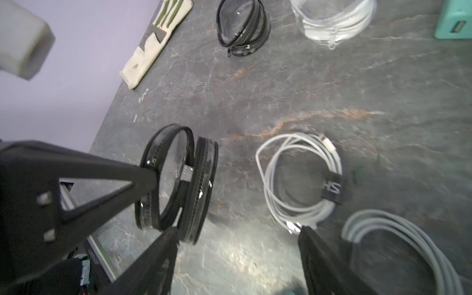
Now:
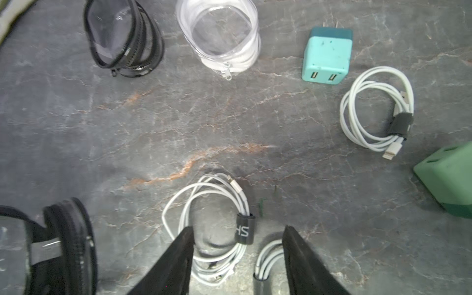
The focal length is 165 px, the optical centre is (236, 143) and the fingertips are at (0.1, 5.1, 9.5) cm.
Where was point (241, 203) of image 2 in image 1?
[333, 162]
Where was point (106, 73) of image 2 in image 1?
[223, 55]
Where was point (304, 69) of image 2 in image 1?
[442, 22]
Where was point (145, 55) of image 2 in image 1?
[255, 36]
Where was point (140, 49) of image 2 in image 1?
[252, 30]
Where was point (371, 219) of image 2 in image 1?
out of view
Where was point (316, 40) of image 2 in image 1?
out of view
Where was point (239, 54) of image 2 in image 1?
[349, 15]
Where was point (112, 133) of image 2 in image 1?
[221, 98]
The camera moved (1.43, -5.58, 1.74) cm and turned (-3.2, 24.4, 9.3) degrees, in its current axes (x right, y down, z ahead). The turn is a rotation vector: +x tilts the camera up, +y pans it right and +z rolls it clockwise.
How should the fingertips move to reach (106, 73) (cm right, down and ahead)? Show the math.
Same point in image 1: (223, 55)
Lens distortion: small, but non-square pixels can throw off triangulation
Depth ≈ 22.8 cm
Right of the camera ≈ -18.1 cm
Down from the camera ≈ -9.1 cm
Offset = (right, down, depth) − fingertips = (-18.1, -9.1, 22.8) − (0.1, 5.1, 9.5) = (-18.2, -14.2, 13.3) cm
Is that point where the fingertips would close? no
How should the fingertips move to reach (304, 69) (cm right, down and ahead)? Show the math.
Same point in image 1: (442, 22)
Lens distortion: small
With the camera's turn undone = (442, 22) rotated by (3.2, -24.4, -9.3) degrees = (309, 27)
Shift in y = 27 − 69 = -42 px
Pixels from centre = 27 − 143 = -116 px
Depth = (focal length × move down − pixels from centre × move ahead) / shift = (165 × (-5.58) − (-116) × 1.74) / (-42) = (-920.7 − (-201.84)) / (-42) = -718.86 / (-42) = 17.1 cm
Right of the camera ≈ 7.0 cm
Down from the camera ≈ -7.1 cm
Offset = (right, down, depth) − fingertips = (7.0, -7.1, 17.1) − (0.1, 5.1, 9.5) = (6.9, -12.2, 7.6) cm
Is that point where the fingertips would close? no
